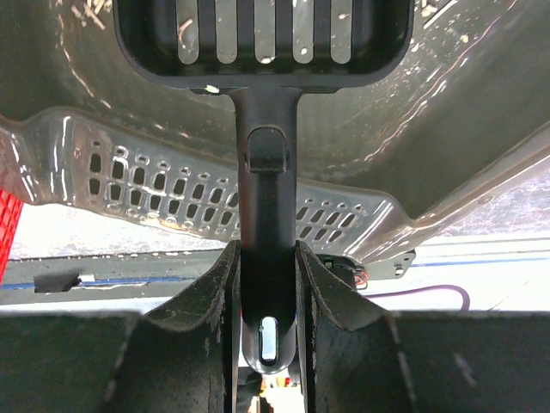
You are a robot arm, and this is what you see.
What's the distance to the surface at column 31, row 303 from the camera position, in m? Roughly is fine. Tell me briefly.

0.46 metres, roughly.

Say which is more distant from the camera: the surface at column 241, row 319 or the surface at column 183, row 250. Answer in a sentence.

The surface at column 183, row 250, it's more distant.

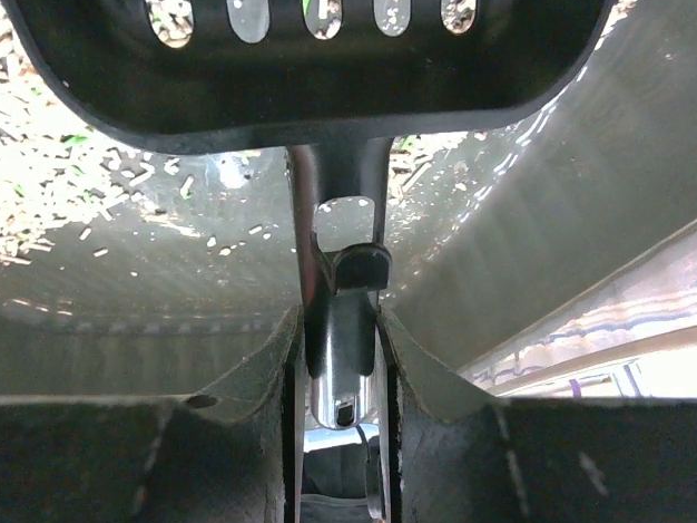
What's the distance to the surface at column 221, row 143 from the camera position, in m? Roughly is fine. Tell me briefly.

0.08 metres, roughly.

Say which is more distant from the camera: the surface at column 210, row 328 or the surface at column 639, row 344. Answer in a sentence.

The surface at column 210, row 328, it's more distant.

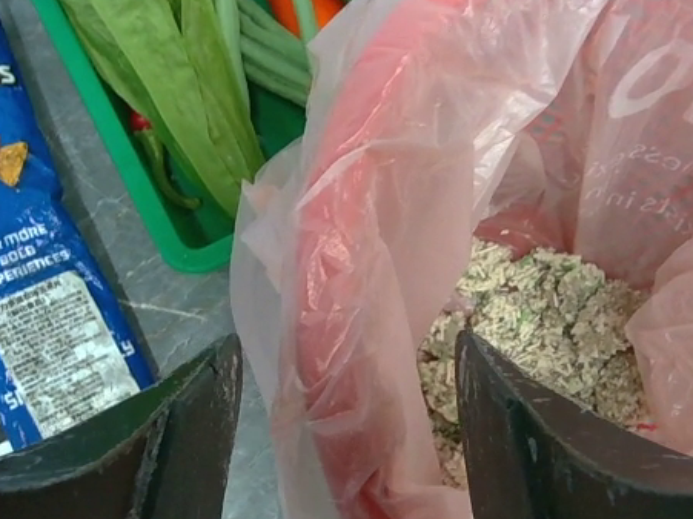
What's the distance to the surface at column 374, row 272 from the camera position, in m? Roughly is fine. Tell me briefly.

0.15 metres, roughly.

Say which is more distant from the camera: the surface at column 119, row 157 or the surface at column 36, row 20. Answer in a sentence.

The surface at column 36, row 20, it's more distant.

